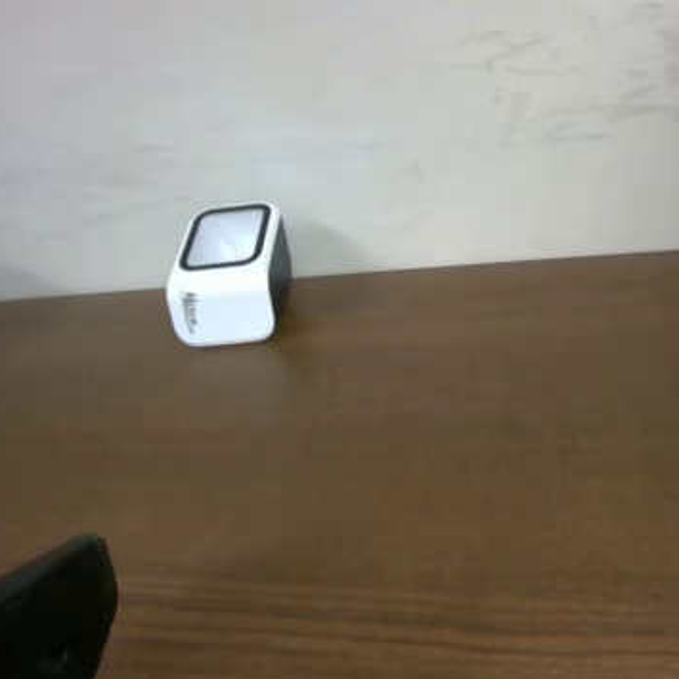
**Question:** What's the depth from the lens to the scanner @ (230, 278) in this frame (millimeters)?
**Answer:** Roughly 520mm.

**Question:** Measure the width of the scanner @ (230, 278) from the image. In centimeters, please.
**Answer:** Roughly 10.5cm.

